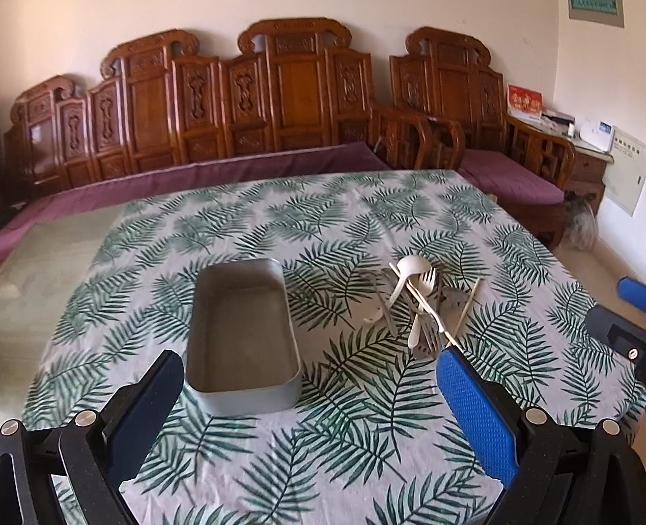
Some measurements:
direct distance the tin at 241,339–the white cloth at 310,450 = 17.3 cm
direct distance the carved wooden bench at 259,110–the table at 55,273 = 110.1 cm
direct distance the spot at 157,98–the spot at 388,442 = 154.5 cm
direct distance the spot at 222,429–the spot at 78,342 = 28.4 cm
